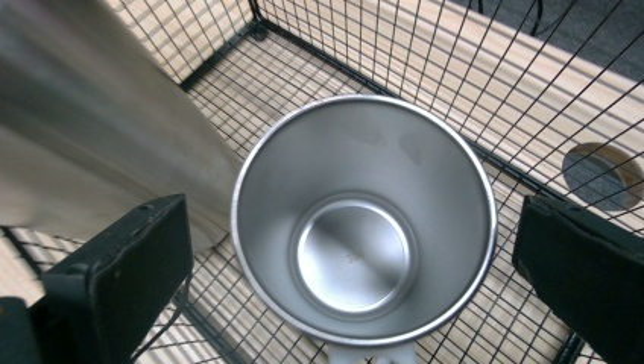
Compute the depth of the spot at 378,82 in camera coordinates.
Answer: 25.6 centimetres
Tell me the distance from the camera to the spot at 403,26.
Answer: 28.6 centimetres
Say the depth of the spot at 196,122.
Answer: 15.3 centimetres
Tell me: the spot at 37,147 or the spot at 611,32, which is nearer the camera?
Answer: the spot at 37,147
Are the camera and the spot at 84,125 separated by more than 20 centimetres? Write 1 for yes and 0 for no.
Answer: 0
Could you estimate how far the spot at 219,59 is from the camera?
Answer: 28.5 centimetres
